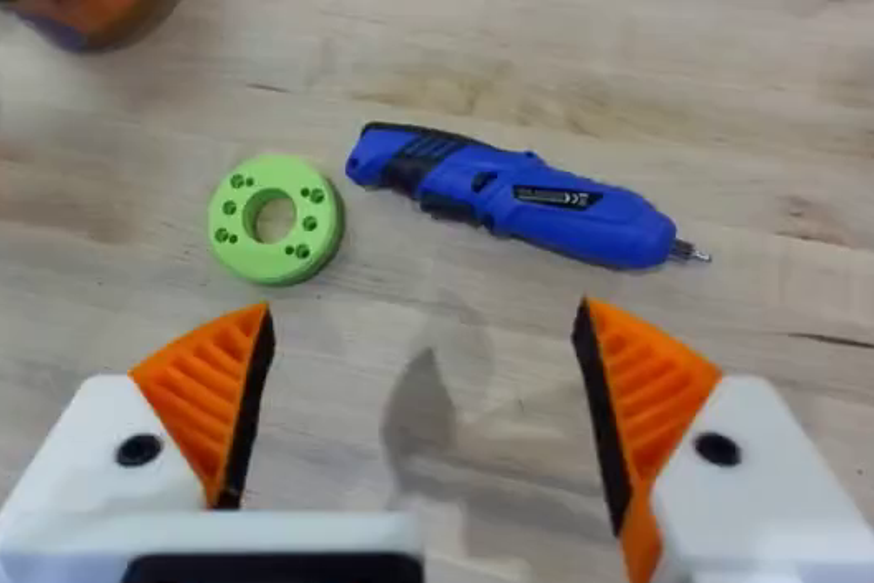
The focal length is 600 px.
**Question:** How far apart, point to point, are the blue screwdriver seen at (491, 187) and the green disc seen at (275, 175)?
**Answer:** 14.6 cm

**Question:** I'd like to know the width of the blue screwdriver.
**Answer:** 4.8 cm

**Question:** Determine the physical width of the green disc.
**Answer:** 8.5 cm

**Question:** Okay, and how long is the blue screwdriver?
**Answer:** 21.9 cm

